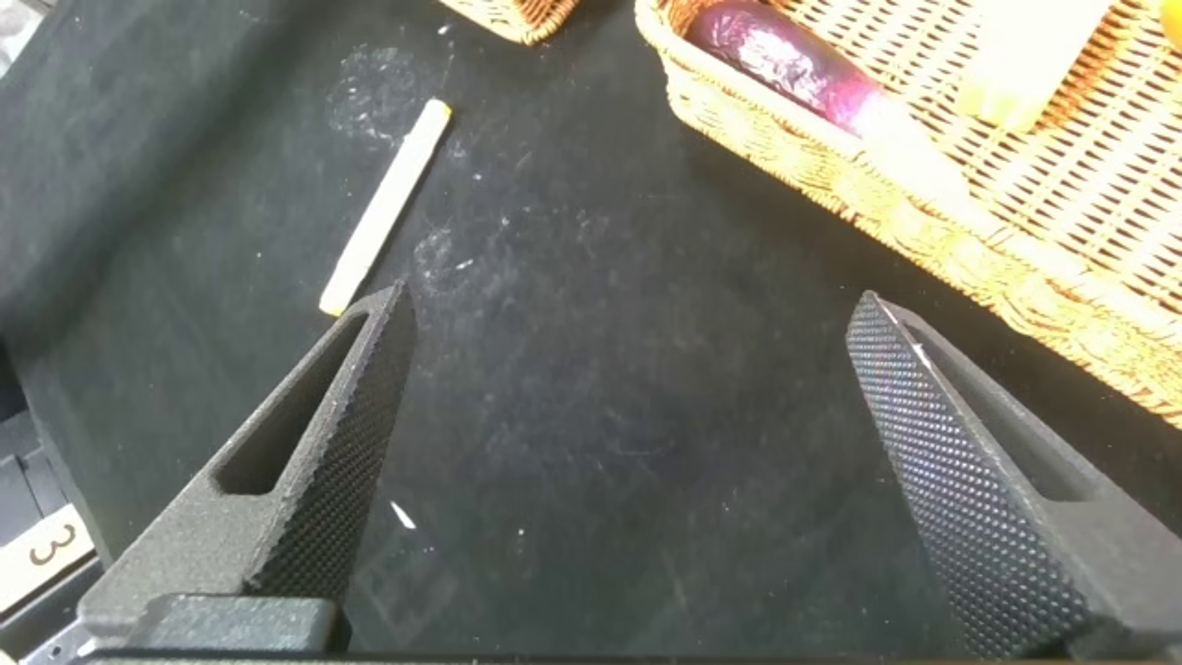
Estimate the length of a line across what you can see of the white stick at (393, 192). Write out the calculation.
Actual span ≈ 15.5 cm
Edges: (327, 313), (442, 104)
Span in the image = √((442 − 327)² + (313 − 104)²) = 239 px
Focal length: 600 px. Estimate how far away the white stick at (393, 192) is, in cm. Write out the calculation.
Depth = focal length × actual span / span in the image = 600 × 15.5 / 239 = 38.9 cm
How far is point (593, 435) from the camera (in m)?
0.311
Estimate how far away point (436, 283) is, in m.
0.368
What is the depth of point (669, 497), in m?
0.289
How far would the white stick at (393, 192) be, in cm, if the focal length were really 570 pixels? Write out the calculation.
Depth = focal length × actual span / span in the image = 570 × 15.5 / 239 = 37.0 cm
